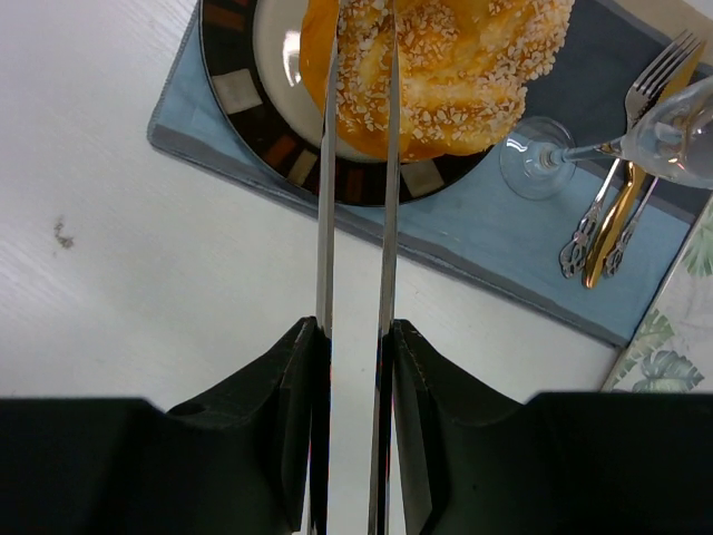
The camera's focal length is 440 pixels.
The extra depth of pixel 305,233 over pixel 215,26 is fifty millimetres.
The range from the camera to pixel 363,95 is one hundred eighty-one millimetres.
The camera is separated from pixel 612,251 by three hundred fifty-eight millimetres.
